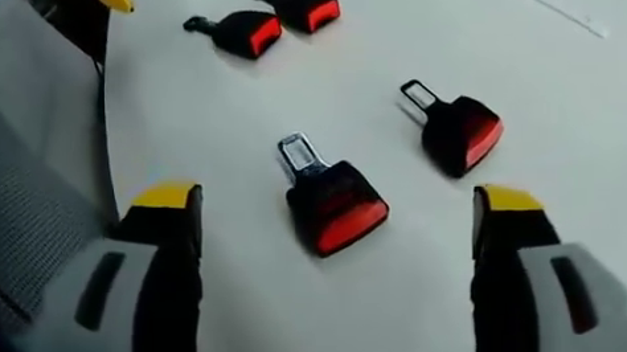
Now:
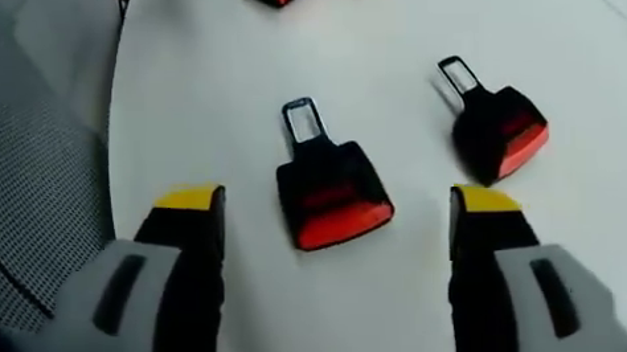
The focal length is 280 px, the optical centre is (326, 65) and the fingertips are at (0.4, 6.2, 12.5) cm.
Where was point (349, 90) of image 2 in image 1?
[330, 121]
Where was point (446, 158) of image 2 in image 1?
[419, 162]
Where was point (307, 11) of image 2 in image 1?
[280, 59]
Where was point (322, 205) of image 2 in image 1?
[330, 215]
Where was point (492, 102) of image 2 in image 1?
[450, 111]
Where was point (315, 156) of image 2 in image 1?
[314, 179]
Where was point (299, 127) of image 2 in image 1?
[296, 158]
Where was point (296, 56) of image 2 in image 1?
[279, 99]
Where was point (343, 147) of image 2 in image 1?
[335, 167]
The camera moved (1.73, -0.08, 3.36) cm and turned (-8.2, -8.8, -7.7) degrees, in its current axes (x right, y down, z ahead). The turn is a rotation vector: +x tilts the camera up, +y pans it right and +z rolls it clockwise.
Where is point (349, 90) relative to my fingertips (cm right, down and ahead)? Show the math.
Same point in image 1: (330, 121)
Lens distortion: small
Without the rotation = (330, 121) rotated by (8.2, 8.8, 7.7) degrees = (368, 84)
Parallax in x = 368 − 349 = 19 px
Pixels from centre = 368 − 326 = 42 px
Depth = (focal length × move right − pixels from centre × move ahead) ÷ parallax = (280 × 1.73 − 42 × 3.36) ÷ 19 = (484.4 − 141.12) ÷ 19 = 343.28 ÷ 19 = 18.1 cm
Right of the camera = (x − centre x) × depth ÷ focal length = (349 − 326) × 18.1 ÷ 280 = 1.5 cm
Down from the camera = (y − centre y) × depth ÷ focal length = (90 − 65) × 18.1 ÷ 280 = 1.6 cm
From the fingertips = (right, down, depth) − fingertips = (1.5, 1.6, 18.1) − (0.4, 6.2, 12.5) = (1.1, -4.6, 5.6) cm
Between the fingers? no
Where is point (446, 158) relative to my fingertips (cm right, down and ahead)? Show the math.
Same point in image 1: (419, 162)
Lens distortion: too large to triangulate
Depth by eye ≈ 15.0 cm
Right of the camera ≈ 7.2 cm
Down from the camera ≈ 5.5 cm
From the fingertips = (right, down, depth) − fingertips = (7.2, 5.5, 15.0) − (0.4, 6.2, 12.5) = (6.8, -0.7, 2.5) cm
Between the fingers? no
